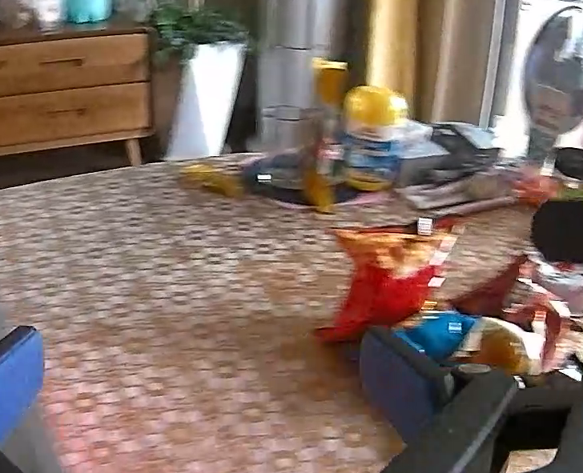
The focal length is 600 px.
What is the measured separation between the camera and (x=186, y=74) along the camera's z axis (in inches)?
64.43

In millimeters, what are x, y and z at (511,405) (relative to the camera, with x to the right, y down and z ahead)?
(37, 28, 93)

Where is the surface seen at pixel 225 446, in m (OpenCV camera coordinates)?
(-0.036, 0.125, 0.339)

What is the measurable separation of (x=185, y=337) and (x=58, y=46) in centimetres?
129.4

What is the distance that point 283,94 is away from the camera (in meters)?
1.822

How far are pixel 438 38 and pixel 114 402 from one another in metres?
1.559

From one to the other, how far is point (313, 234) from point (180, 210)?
5.39 inches

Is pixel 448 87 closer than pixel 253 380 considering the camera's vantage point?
No

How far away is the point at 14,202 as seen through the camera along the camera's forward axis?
58.3 cm

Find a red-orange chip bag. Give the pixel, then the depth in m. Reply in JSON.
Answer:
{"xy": [387, 284], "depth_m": 0.398}

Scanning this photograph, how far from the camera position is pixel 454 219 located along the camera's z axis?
625 millimetres

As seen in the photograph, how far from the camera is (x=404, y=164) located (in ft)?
2.195

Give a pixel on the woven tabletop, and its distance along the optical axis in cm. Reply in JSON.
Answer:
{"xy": [211, 284], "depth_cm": 48.6}

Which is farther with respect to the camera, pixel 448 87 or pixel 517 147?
pixel 448 87

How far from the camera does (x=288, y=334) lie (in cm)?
43.9

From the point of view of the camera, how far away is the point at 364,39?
5.536ft

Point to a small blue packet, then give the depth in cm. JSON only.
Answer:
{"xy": [443, 332], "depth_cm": 38.1}

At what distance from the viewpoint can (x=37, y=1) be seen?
1415 millimetres

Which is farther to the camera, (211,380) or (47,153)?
(47,153)

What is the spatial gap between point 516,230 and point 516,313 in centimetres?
23.6
